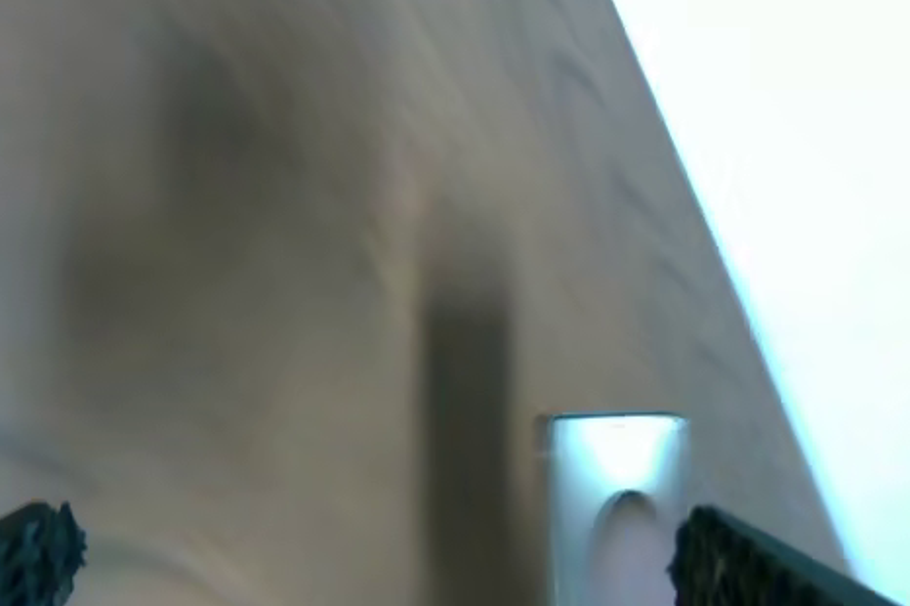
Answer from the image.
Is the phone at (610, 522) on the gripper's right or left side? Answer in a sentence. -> Relative to my fingers, the phone at (610, 522) is on my right.
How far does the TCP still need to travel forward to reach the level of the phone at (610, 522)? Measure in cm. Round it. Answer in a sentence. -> Ignoring sideways offset, the phone at (610, 522) is ahead of the fingertips along the tool axis by 10 cm.
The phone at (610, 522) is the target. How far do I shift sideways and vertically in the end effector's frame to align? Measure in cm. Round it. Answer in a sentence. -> The alignment correction needed for the phone at (610, 522) in the gripper frame is 8 cm to the right and 9 cm down.
